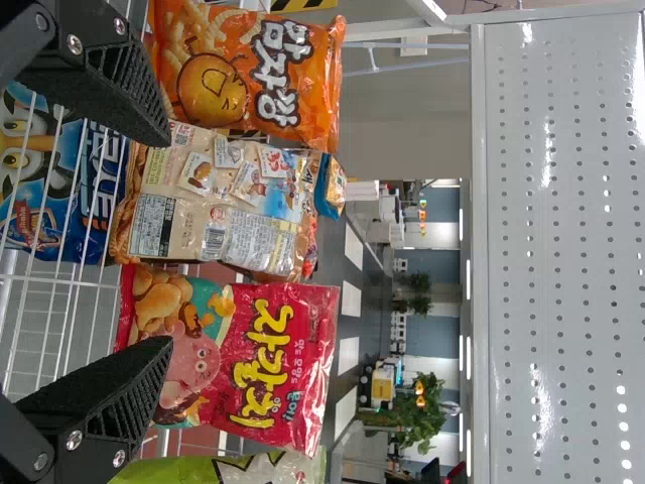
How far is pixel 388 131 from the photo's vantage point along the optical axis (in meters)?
1.858

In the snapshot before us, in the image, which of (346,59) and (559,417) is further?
(346,59)

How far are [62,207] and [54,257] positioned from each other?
0.061 m

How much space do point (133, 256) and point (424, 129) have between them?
5.497ft

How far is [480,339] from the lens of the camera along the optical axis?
40.0 centimetres

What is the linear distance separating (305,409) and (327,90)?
0.354m

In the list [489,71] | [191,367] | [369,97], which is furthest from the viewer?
[369,97]

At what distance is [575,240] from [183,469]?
451 mm

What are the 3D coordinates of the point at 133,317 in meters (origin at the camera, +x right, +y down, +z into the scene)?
(-0.187, 0.075, 0.381)

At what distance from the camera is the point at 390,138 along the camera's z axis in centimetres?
192.2

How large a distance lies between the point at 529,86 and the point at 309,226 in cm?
29.2

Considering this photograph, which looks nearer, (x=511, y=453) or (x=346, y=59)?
(x=511, y=453)

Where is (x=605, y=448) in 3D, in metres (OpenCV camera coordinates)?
(0.255, 0.192, 0.361)

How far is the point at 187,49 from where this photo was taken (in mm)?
416

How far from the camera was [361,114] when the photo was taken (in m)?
1.791

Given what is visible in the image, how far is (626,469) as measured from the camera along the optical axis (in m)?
0.354

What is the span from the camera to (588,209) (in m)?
0.405

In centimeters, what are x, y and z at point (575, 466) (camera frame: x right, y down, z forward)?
(22.9, 20.9, 36.2)

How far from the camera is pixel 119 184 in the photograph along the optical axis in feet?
1.440

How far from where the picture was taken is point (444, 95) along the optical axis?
168.7 centimetres

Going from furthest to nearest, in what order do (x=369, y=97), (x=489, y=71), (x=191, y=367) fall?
(x=369, y=97), (x=489, y=71), (x=191, y=367)

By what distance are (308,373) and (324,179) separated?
1257 millimetres

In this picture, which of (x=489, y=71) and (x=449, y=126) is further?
(x=449, y=126)
